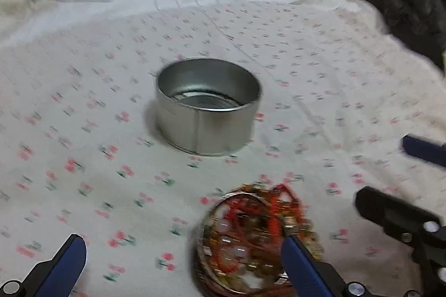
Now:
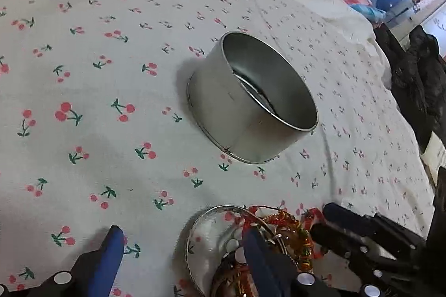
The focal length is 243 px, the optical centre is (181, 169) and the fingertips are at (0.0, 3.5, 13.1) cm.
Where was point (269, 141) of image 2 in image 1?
[230, 132]
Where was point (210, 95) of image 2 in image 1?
[165, 118]
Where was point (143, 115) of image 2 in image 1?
[124, 150]
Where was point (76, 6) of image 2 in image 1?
[65, 94]
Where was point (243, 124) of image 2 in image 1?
[193, 129]
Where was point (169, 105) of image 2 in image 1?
[142, 137]
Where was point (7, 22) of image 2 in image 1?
[22, 121]
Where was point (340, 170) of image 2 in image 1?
[332, 129]
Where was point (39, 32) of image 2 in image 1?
[44, 121]
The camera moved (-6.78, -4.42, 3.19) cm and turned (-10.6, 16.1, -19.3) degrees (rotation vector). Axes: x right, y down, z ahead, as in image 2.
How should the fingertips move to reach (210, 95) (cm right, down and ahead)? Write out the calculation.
Same point in image 1: (165, 118)
Lens distortion: small
With the camera's turn undone = (165, 118) rotated by (10.6, -16.1, 19.3) degrees = (120, 50)
Disparity in x = 120 − 210 = -90 px
Pixels from centre = 120 − 181 = -61 px
Depth = (focal length × move right − pixels from centre × move ahead) / disparity = (243 × (-6.78) − (-61) × 3.19) / (-90) = (-1647.54 − (-194.59)) / (-90) = -1452.95 / (-90) = 16.1 cm
Right of the camera ≈ 2.0 cm
Down from the camera ≈ -5.1 cm
From the fingertips = (right, down, depth) − fingertips = (2.0, -5.1, 16.1) − (0.0, 3.5, 13.1) = (2.0, -8.6, 3.0) cm
If I closed now, would that point be between the fingertips? no
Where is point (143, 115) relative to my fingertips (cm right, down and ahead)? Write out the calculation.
Same point in image 1: (124, 150)
Lens distortion: small
With the camera's turn undone = (124, 150) rotated by (10.6, -16.1, 19.3) degrees = (61, 66)
Disparity in x = 61 − 143 = -82 px
Pixels from centre = 61 − 181 = -120 px
Depth = (focal length × move right − pixels from centre × move ahead) / disparity = (243 × (-6.78) − (-120) × 3.19) / (-82) = (-1647.54 − (-382.8)) / (-82) = -1264.74 / (-82) = 15.4 cm
Right of the camera = (x − centre x) × depth / focal length = (143 − 181) × 15.4 / 243 = -2.4 cm
Down from the camera = (y − centre y) × depth / focal length = (115 − 169) × 15.4 / 243 = -3.4 cm
From the fingertips = (right, down, depth) − fingertips = (-2.4, -3.4, 15.4) − (0.0, 3.5, 13.1) = (-2.4, -6.9, 2.3) cm
If I closed now, would that point be between the fingertips? no
